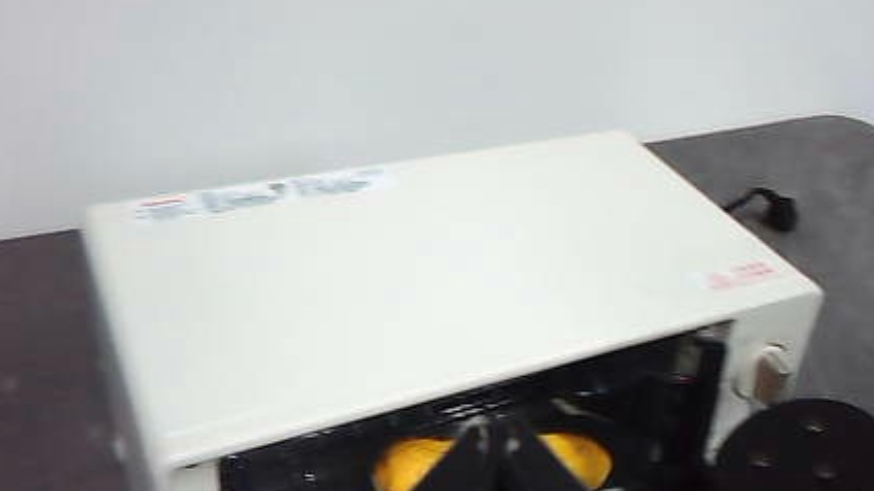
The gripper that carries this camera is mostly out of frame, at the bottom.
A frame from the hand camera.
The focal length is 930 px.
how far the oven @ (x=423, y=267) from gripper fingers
36.2 cm
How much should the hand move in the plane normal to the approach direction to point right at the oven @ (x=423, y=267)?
left 4.0 cm, down 10.2 cm
